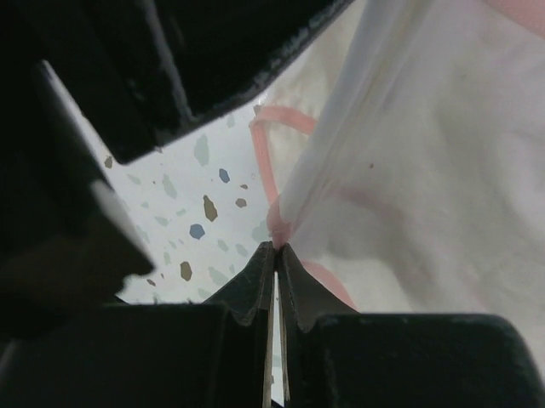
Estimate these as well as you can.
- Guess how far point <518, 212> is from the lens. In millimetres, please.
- approximately 141 mm
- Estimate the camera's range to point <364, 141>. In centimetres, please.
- approximately 16.2 cm
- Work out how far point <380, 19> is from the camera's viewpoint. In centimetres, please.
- approximately 13.8 cm
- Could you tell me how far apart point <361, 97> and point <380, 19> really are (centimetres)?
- approximately 3.2 cm
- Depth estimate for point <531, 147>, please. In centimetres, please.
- approximately 13.0 cm
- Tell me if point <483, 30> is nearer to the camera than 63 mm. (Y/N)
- N
